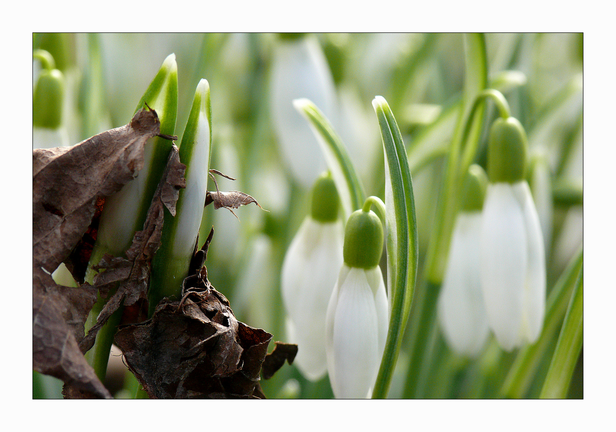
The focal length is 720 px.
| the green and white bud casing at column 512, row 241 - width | 0.8 cm. |
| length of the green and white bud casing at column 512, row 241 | 3.0 cm. |
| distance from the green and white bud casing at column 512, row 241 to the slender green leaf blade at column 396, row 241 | 2.4 cm. |
